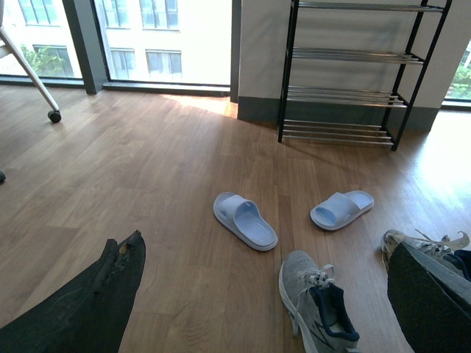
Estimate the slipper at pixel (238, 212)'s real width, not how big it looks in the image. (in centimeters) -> Around 9.4 cm
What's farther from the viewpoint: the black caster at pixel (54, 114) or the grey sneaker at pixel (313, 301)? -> The black caster
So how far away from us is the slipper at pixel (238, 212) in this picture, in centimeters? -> Around 78.4 cm
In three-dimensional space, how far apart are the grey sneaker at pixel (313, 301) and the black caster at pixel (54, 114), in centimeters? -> Around 141.4 cm
